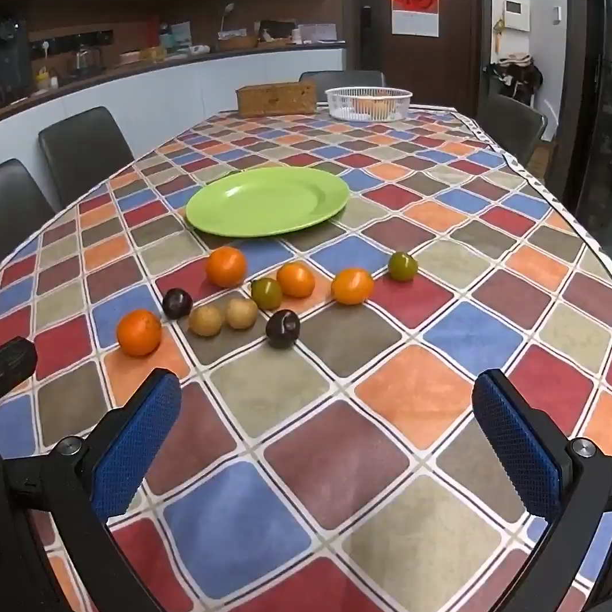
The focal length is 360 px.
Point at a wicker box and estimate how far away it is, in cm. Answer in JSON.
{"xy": [265, 100], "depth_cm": 103.7}
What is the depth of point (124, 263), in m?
0.377
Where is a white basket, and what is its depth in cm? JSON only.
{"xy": [349, 102], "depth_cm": 90.9}
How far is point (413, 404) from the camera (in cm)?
22.3
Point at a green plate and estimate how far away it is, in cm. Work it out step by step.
Position in the image: (265, 202)
Edges: (185, 210), (349, 192)
Span in the image = sqrt((349 - 185)^2 + (210 - 192)^2) = 165 px
True span ≈ 22.0 cm
Distance from the camera = focal length * true span / span in the image = 360 * 22.0 / 165 = 48.0 cm
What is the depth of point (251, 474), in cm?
18.3
